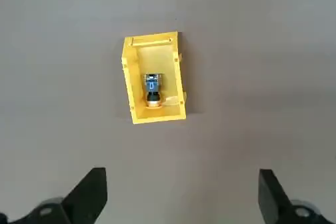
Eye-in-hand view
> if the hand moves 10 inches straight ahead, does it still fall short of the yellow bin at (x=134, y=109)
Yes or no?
yes
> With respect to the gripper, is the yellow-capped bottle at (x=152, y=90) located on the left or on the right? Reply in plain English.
My answer: left.
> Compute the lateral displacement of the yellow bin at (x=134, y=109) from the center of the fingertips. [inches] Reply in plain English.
Roughly 5.0 inches left.
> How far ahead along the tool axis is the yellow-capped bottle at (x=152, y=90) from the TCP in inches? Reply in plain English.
I'd say 16.0 inches.
